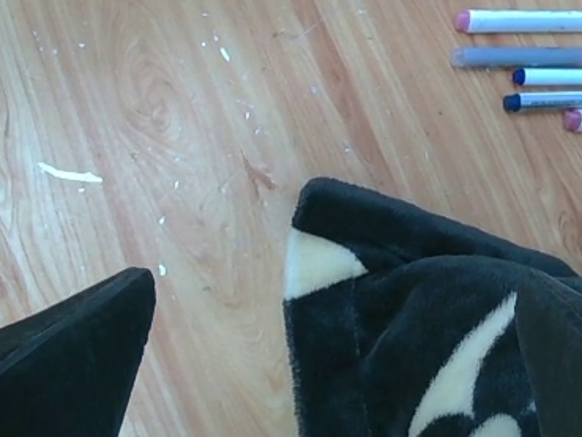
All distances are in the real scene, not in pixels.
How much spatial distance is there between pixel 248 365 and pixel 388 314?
3.22 inches

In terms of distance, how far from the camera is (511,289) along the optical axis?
0.249 metres

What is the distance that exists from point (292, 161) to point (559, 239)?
0.524ft

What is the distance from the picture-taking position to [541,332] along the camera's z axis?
0.410ft

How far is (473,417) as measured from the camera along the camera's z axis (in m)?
0.214

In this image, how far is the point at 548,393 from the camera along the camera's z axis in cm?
12.2

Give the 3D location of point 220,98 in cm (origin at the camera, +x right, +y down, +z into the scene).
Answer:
(-3.9, -6.7, 35.0)

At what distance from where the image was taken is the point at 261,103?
35.0 cm

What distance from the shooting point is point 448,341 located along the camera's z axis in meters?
0.242

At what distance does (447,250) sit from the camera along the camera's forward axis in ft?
1.032

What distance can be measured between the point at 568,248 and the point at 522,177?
4.9 cm

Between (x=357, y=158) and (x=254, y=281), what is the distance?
0.292ft

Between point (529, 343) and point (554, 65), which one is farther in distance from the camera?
point (554, 65)

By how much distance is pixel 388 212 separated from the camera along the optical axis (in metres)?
0.320

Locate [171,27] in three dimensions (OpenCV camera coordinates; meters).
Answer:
(-0.067, -0.109, 0.355)

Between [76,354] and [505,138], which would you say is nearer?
[76,354]

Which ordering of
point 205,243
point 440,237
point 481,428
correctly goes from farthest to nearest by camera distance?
point 205,243 → point 440,237 → point 481,428
